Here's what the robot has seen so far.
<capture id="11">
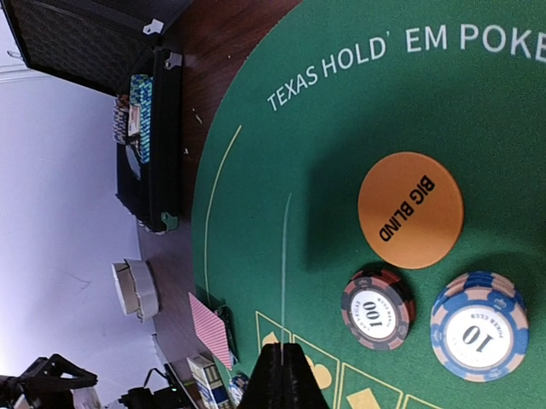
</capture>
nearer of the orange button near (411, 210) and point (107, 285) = orange button near (411, 210)
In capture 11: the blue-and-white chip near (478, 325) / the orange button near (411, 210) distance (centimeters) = 5.3
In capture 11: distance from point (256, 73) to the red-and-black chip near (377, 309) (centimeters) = 16.2
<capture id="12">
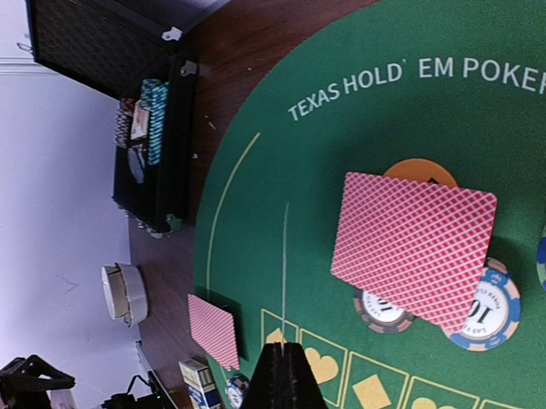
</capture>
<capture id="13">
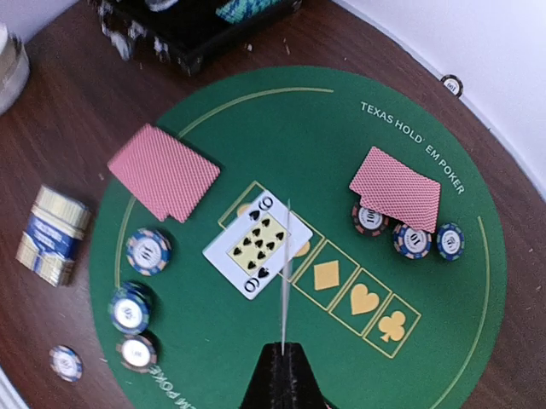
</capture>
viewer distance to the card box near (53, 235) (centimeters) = 23.7
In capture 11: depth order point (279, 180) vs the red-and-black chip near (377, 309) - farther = point (279, 180)
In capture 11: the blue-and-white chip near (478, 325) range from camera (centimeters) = 7.9
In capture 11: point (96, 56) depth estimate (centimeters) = 33.7
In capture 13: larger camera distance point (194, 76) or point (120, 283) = point (194, 76)
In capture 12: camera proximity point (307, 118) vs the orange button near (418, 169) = orange button near (418, 169)
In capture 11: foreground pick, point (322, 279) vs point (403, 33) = point (403, 33)
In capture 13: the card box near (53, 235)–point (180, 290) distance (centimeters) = 15.0
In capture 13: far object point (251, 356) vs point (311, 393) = point (251, 356)
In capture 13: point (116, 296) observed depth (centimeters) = 23.0
